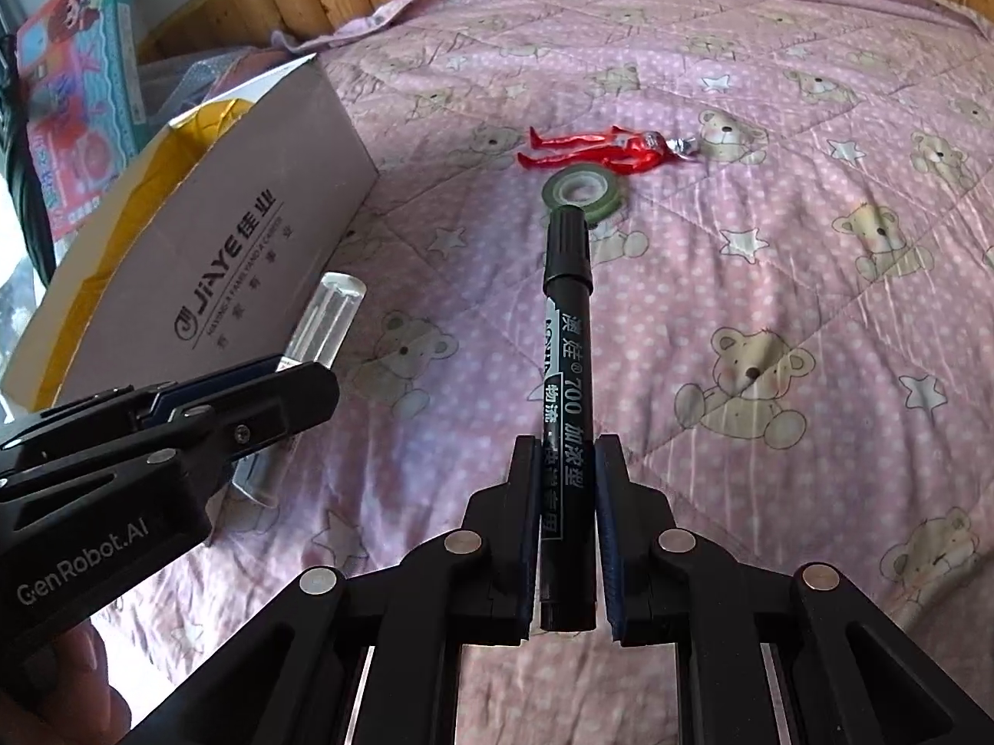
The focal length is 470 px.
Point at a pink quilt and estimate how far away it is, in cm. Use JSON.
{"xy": [884, 336], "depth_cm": 19.7}
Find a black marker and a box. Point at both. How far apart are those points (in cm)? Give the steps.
Black marker: pixel (569, 478), depth ≈ 11.3 cm
Box: pixel (193, 271), depth ≈ 19.4 cm
Gap across the image ≈ 20.8 cm
Depth gap = 19.4 - 11.3 = 8.1 cm
Total distance = √(gap across the image² + depth gap²) = √(20.8² + 8.1²) = 22.3 cm
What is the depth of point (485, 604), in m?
0.068
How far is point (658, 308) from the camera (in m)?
0.230
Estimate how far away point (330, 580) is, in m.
0.065
